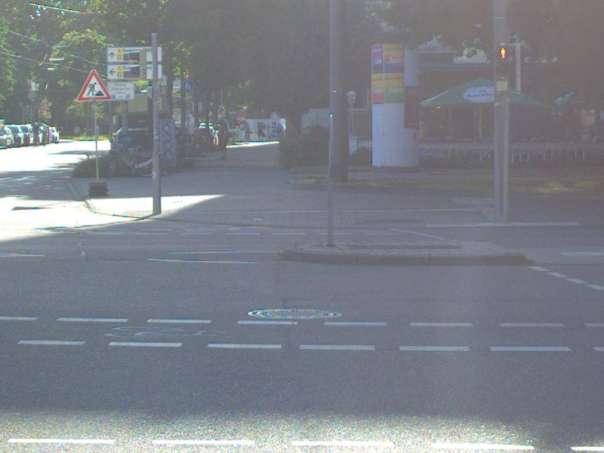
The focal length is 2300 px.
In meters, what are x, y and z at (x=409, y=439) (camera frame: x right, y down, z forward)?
(0.56, 1.09, 11.85)

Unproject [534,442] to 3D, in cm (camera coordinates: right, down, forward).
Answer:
(120, 111, 1188)

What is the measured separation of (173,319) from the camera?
60.8 feet

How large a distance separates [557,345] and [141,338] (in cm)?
306

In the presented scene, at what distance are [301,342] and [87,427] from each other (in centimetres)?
506

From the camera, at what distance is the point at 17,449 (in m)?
11.4

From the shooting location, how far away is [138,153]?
220 ft

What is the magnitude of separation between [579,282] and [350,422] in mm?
10076

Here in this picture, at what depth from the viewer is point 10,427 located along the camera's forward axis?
1205cm

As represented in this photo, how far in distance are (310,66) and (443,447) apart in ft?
200

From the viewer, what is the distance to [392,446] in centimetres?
1153

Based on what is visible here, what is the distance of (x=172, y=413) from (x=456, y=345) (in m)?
4.41

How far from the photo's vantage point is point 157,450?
37.4ft

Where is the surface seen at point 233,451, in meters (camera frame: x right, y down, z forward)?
(-0.34, 1.10, 11.35)

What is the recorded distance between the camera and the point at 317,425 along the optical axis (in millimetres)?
12350

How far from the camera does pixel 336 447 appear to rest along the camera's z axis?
37.5 ft

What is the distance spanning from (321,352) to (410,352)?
0.65 m

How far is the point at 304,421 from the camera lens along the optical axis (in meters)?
12.4
